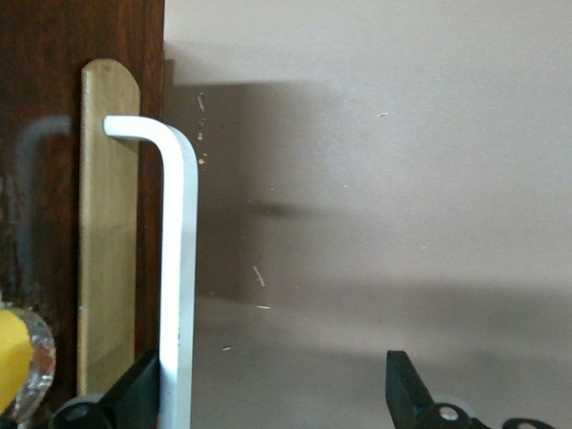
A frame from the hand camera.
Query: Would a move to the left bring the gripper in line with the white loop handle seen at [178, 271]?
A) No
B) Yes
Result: B) Yes
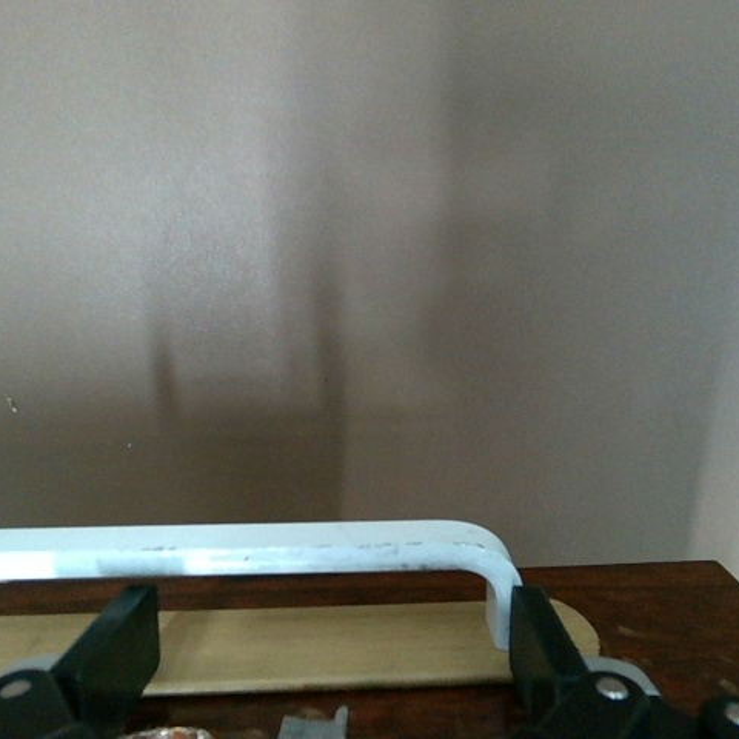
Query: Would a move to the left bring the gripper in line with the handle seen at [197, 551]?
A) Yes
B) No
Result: A) Yes
